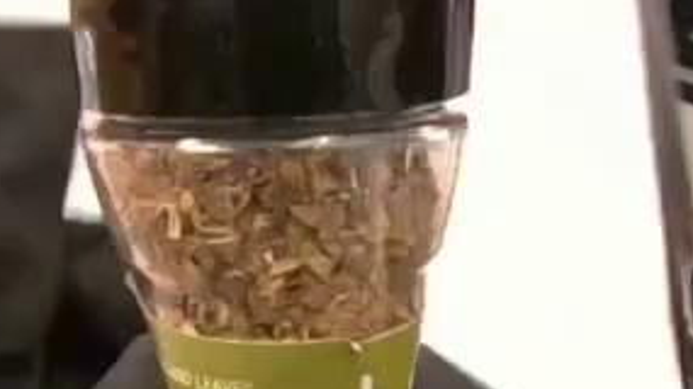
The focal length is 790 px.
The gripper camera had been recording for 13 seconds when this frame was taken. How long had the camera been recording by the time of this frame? It had been recording for 13 seconds.
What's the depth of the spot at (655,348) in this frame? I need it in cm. ~39.8 cm.
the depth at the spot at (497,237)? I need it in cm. ~40.5 cm.
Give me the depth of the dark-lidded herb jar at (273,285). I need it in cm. ~7.1 cm.
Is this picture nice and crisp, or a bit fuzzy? A bit fuzzy and soft.
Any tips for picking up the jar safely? Grip it gently but firmly and keep it upright.
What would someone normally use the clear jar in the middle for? It is normally used to store dried herbs and season food with them.
